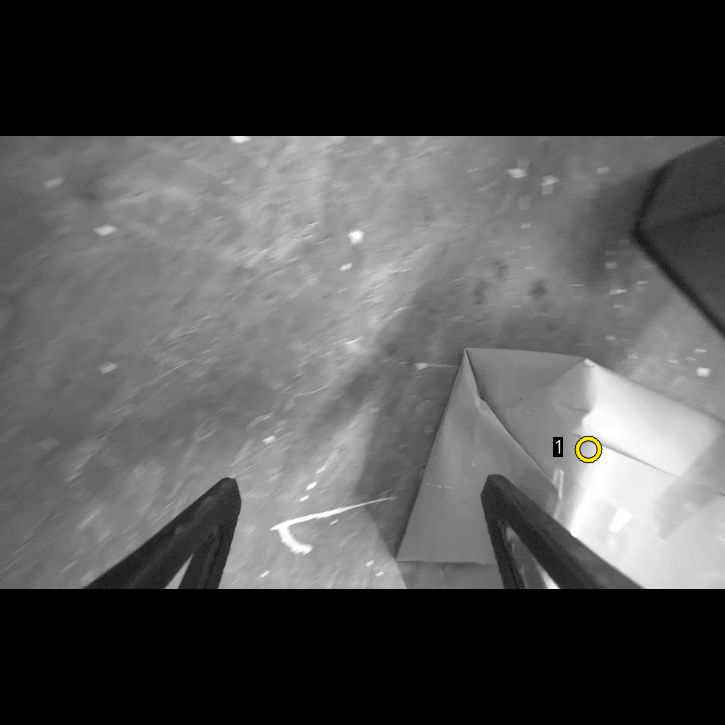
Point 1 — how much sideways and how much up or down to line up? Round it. 3 inches to the right, 0 inches up
